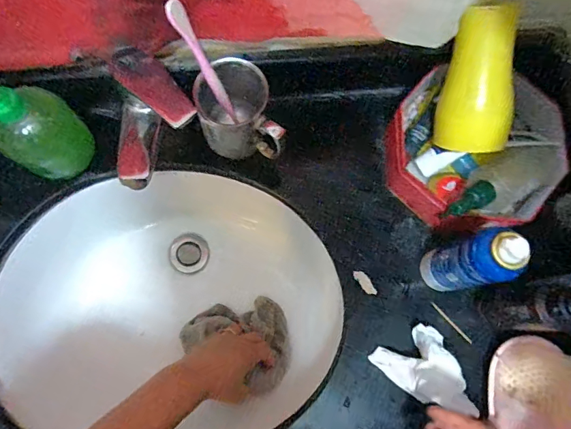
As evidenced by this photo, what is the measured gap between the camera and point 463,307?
49.9cm

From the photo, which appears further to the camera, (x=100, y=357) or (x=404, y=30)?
(x=100, y=357)

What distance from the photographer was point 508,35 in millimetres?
430

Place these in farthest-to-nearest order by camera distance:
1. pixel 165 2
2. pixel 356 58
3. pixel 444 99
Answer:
pixel 356 58 → pixel 444 99 → pixel 165 2

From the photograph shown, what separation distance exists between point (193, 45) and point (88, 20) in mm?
93

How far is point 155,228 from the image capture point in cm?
64.5

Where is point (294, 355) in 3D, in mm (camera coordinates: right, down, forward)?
(13, 196, 591)

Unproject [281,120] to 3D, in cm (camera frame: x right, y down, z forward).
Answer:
(-0.5, -11.9, 54.9)

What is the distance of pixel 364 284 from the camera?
1.665 feet

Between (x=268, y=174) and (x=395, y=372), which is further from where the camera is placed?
(x=268, y=174)

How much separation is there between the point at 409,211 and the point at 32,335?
1.707 ft

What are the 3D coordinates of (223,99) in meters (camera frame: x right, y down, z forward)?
(-0.068, -0.126, 0.472)

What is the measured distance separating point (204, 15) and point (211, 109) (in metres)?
0.119

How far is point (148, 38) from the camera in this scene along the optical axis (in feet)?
1.326

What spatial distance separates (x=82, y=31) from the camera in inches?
15.03

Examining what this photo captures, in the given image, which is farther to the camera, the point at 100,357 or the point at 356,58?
the point at 100,357

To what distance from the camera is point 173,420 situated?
0.431m

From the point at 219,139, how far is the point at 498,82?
0.296 m

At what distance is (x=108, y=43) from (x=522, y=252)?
41.1 cm

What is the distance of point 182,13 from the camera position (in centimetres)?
39.3

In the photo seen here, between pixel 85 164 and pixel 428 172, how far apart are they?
0.412 m

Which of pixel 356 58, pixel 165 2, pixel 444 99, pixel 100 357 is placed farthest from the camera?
pixel 100 357

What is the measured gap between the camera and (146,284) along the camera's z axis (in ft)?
2.141
